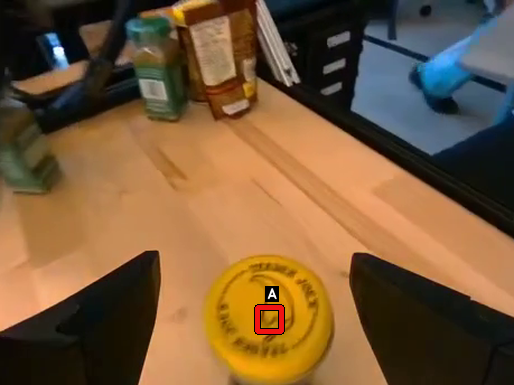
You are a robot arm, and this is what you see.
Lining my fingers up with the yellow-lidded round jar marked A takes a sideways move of 1.0 cm right.
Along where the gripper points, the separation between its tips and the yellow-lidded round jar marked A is 1.2 cm.
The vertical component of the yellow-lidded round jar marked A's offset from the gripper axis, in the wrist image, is 2.8 cm down.
